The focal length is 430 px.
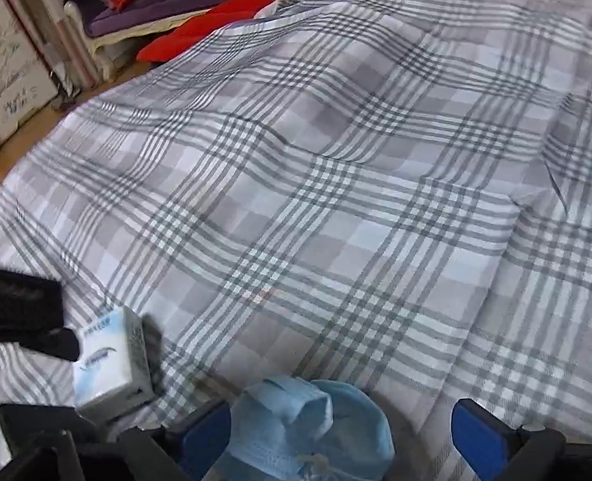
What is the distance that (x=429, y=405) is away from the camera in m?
0.192

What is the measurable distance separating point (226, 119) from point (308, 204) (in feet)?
0.383

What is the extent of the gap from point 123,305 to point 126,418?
0.312 feet

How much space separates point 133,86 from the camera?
56.1cm

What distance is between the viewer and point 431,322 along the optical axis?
8.74 inches

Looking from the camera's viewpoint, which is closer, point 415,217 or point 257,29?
point 415,217

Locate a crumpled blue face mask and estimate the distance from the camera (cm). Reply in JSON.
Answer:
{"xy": [309, 449], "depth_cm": 15.0}

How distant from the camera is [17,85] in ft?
6.550

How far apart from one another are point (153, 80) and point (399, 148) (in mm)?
389

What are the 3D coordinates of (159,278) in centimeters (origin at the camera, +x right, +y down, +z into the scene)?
(-10.3, 2.6, 31.6)

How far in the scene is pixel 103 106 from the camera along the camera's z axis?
531 mm

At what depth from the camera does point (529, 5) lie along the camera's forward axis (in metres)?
0.360

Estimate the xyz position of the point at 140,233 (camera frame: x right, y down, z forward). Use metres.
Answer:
(-0.126, -0.008, 0.337)

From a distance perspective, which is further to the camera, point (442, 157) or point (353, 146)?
point (353, 146)

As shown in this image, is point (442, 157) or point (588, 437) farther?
point (442, 157)

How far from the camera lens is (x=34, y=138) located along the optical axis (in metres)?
1.910

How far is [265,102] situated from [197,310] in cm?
19.3

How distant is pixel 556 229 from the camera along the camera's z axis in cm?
22.9
